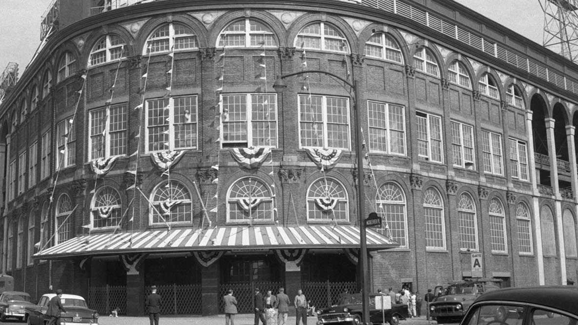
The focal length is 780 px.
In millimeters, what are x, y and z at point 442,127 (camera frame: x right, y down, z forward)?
(9014, -2040, 45595)

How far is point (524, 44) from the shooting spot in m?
56.0

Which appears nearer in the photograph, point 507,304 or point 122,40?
point 507,304

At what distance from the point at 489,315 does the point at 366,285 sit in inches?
582

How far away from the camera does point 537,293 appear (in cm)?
721

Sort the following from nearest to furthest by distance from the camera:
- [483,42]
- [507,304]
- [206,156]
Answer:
1. [507,304]
2. [206,156]
3. [483,42]

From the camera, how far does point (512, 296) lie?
7.40 m

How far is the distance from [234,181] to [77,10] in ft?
62.5

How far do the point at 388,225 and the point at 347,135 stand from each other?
531 cm

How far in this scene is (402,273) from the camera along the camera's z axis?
4118 centimetres

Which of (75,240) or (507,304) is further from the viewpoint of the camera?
(75,240)

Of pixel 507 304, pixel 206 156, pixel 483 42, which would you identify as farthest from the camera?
pixel 483 42

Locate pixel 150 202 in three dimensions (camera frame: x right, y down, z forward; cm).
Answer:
(-698, 202, 3951)

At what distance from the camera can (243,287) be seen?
1469 inches

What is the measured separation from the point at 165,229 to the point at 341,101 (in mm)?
11173

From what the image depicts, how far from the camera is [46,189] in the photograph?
156 ft

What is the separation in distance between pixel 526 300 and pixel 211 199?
3187cm

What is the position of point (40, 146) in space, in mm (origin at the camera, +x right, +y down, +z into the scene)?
(-15931, -1018, 50116)

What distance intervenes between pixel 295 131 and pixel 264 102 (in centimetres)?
216

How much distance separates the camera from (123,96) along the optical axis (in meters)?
41.2

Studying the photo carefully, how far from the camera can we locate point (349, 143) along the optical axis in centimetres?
4062

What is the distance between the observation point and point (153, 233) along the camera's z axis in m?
38.5

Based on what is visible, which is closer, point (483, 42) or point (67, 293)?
point (67, 293)
